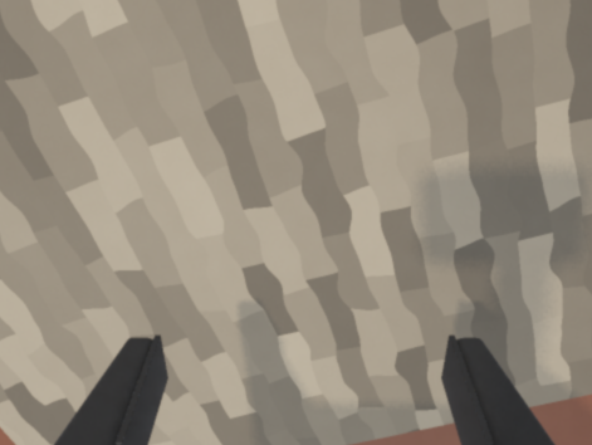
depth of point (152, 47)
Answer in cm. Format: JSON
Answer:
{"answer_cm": 16.2}
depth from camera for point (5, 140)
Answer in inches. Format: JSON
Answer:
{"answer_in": 7.0}
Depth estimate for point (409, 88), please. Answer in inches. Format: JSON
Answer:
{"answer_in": 6.5}
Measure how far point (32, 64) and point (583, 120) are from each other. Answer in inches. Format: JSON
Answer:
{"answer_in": 6.8}
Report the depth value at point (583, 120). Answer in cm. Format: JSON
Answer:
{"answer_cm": 16.8}
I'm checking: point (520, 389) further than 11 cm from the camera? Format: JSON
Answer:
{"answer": true}
